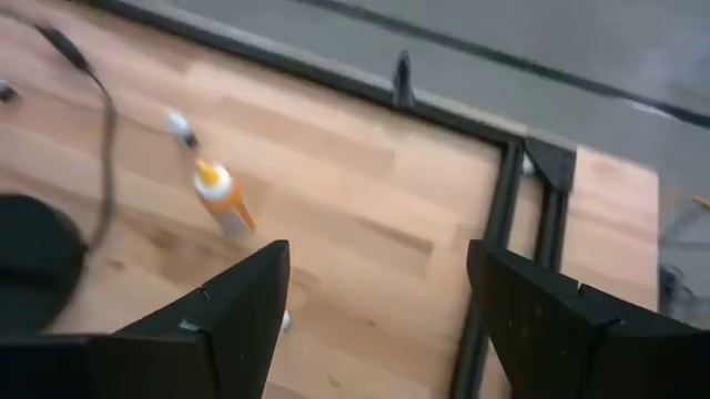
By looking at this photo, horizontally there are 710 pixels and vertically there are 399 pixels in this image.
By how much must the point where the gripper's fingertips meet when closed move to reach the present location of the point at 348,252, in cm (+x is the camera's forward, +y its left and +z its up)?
(25.8, 1.5, -3.4)

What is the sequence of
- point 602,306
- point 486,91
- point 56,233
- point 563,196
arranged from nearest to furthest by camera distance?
1. point 602,306
2. point 56,233
3. point 563,196
4. point 486,91

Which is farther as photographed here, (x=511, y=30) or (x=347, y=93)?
(x=511, y=30)

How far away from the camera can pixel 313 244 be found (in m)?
0.368

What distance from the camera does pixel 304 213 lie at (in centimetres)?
38.0

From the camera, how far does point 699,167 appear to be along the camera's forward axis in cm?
131.2

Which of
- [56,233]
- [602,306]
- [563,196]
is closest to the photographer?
[602,306]

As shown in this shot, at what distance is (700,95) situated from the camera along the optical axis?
147.5 centimetres

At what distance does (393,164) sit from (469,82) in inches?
44.59

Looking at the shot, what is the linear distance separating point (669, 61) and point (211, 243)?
6.625ft

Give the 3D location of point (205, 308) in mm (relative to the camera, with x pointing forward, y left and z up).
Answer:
(64, 26, -19)

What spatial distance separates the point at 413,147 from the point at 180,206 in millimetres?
263

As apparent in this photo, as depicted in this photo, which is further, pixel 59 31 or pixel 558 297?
pixel 59 31

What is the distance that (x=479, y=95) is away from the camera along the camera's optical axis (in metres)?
1.364

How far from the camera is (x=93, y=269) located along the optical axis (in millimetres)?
341

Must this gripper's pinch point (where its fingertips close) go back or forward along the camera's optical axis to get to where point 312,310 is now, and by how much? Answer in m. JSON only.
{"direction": "forward", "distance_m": 0.233}

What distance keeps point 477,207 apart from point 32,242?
1.428ft

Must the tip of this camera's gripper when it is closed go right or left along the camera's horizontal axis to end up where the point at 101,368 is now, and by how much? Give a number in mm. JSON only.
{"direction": "left", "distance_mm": 35}

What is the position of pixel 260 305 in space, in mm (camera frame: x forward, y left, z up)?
(76, 20, -22)

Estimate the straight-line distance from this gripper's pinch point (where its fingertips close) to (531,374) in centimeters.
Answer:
4.6

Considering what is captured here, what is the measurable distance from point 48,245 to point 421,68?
1.319 m

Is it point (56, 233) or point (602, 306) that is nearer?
point (602, 306)

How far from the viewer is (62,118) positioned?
0.405 metres

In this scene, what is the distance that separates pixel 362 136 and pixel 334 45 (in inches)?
43.55

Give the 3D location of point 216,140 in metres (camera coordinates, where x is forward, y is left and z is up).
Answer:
(0.407, 0.154, 0.068)

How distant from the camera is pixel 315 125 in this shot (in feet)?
1.391

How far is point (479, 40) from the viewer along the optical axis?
1.507 meters
